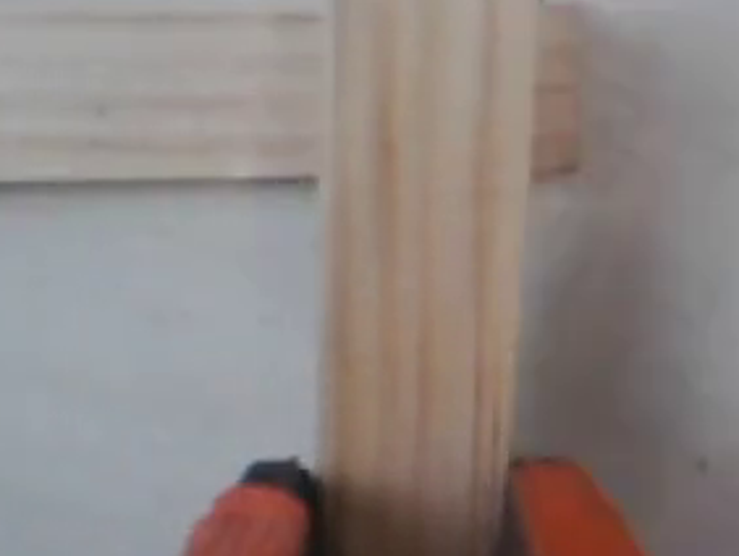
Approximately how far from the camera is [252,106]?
12.8 cm

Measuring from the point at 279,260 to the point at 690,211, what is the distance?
4.5 centimetres

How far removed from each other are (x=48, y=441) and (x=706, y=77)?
8.0cm

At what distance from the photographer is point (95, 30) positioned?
4.97 inches

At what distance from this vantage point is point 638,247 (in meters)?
0.139

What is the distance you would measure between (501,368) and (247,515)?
0.91 inches

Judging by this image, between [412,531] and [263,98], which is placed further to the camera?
[263,98]

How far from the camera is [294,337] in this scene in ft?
0.458

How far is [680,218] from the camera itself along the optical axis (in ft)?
0.454

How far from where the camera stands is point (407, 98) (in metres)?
0.100

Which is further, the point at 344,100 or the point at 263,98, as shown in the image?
the point at 263,98

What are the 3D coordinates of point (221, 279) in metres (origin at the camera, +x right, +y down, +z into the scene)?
(-0.016, 0.000, 0.138)

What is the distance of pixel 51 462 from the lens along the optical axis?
14.2 centimetres

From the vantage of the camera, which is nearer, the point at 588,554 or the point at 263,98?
the point at 588,554

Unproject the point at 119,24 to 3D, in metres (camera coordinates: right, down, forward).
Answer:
(-0.024, -0.025, 0.126)

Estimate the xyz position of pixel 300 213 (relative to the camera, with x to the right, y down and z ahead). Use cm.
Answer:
(-0.7, -0.7, 13.7)

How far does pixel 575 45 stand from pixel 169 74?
4.2 cm

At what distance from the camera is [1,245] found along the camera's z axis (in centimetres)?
13.7

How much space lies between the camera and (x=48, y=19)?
0.413 ft

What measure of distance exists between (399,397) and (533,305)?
39mm

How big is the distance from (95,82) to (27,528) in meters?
0.050
